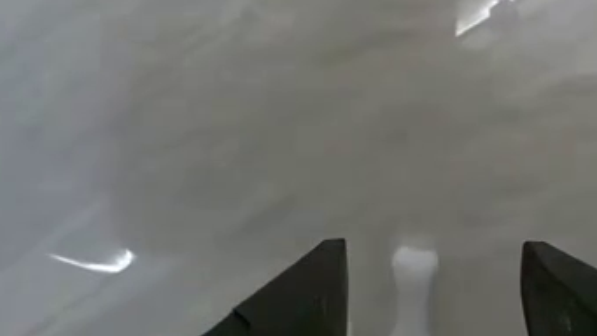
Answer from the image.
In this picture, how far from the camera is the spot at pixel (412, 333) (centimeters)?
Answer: 12.0 centimeters
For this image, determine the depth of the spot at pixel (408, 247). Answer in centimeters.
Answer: 11.5 centimeters
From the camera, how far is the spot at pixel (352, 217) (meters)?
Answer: 0.114 meters
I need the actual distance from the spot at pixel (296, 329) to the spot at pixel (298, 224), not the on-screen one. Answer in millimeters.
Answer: 47 millimeters
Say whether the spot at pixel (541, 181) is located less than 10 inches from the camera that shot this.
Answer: yes
